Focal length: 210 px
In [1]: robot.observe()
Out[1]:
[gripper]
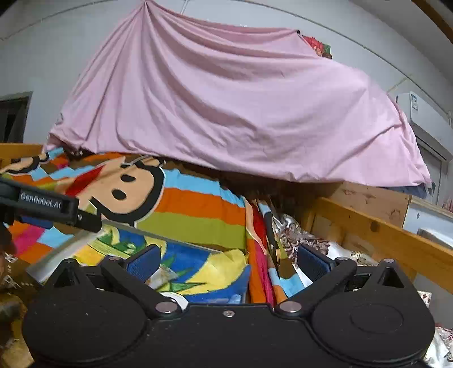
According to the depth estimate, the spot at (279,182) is 0.925 m from the camera.
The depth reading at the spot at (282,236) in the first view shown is 0.542 m.
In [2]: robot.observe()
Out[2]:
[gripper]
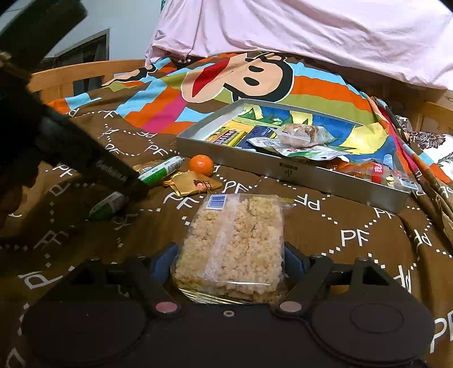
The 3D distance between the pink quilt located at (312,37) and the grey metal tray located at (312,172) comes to 0.623 m.
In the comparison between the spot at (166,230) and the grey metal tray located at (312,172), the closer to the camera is the spot at (166,230).
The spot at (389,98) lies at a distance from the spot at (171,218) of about 0.975 m.
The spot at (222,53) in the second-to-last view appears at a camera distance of 0.696 m.
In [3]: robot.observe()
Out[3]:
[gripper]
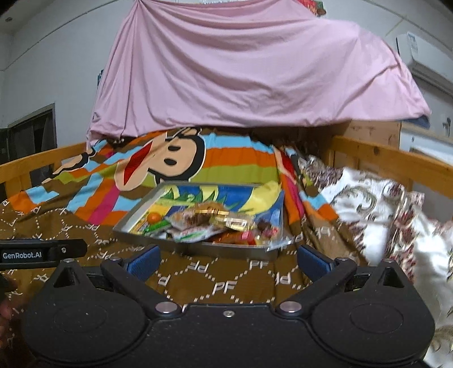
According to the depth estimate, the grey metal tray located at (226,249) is 0.358 m from the camera.
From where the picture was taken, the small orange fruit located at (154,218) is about 0.456 m away.
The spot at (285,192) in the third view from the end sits 0.889 m from the camera.
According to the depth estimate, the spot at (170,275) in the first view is 0.369 m from the camera.
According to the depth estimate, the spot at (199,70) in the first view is 0.726 m from the camera.
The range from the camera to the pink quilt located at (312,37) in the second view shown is 0.538 m.
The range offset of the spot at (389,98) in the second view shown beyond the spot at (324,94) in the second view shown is 0.159 m.
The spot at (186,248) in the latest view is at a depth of 0.380 m.
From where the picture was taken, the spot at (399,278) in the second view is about 0.121 m away.
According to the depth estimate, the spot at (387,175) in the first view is 0.532 m from the camera.
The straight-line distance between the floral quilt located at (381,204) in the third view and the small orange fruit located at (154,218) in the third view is 0.490 m.
